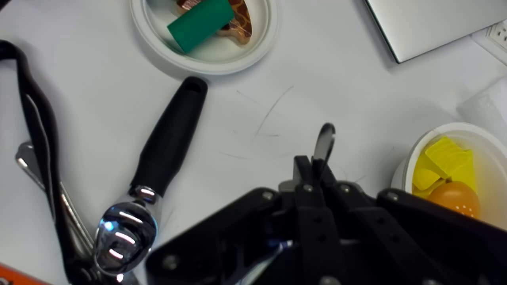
Question: Is the black tool handle at (166, 147) skinnier than 8 cm?
Answer: yes

Question: In this photo, which way must the white plate at (220, 57) travel vertically to reach the black tool handle at (166, 147): up or down?
Answer: down

Question: Give the horizontal direction the black tool handle at (166, 147) has to move in to be centred in the image.
Answer: right

